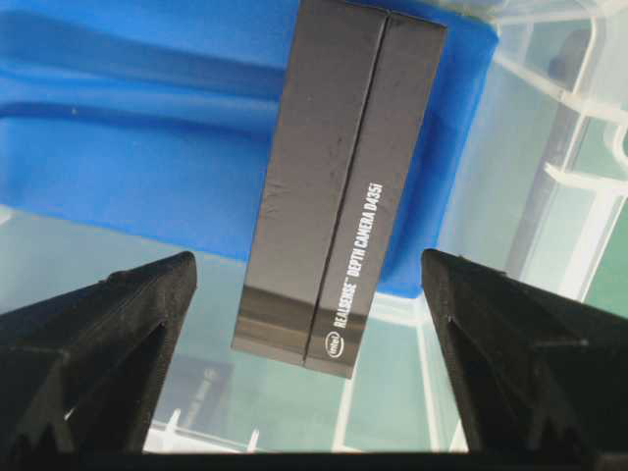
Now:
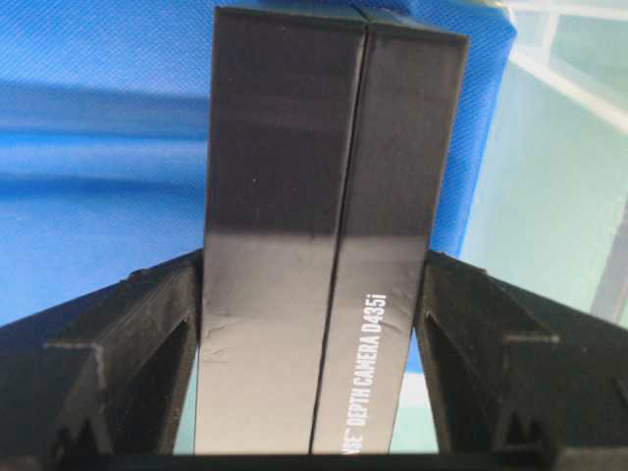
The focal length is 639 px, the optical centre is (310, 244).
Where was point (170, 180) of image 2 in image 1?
[244, 126]
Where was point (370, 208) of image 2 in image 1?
[386, 118]
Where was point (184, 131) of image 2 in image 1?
[260, 91]
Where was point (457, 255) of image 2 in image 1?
[447, 202]
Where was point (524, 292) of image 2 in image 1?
on the gripper
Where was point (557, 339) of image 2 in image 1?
on the gripper
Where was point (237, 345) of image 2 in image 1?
[292, 205]
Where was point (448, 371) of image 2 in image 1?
on the gripper
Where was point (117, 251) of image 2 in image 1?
[199, 176]
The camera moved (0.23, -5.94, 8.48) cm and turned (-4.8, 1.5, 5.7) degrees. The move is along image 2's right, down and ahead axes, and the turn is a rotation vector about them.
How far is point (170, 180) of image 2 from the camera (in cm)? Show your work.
In image 1: (244, 126)
Lens distortion: small
With the camera's turn undone = (244, 126) rotated by (4.8, -1.5, -5.7) degrees = (211, 77)
Disparity in y = 77 - 180 = -103 px
Pixels from centre = 77 - 244 = -167 px
Depth = (focal length · move down - pixels from centre · move ahead) / disparity = (639 · (-5.94) - (-167) · 8.48) / (-103) = (-3795.66 - (-1416.16)) / (-103) = -2379.5 / (-103) = 23.1 cm
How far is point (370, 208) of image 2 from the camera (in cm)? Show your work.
In image 1: (386, 118)
Lens distortion: small
With the camera's turn undone = (386, 118) rotated by (4.8, -1.5, -5.7) degrees = (355, 56)
Disparity in y = 56 - 208 = -152 px
Pixels from centre = 56 - 244 = -188 px
Depth = (focal length · move down - pixels from centre · move ahead) / disparity = (639 · (-5.94) - (-188) · 8.48) / (-152) = (-3795.66 - (-1594.24)) / (-152) = -2201.42 / (-152) = 14.5 cm
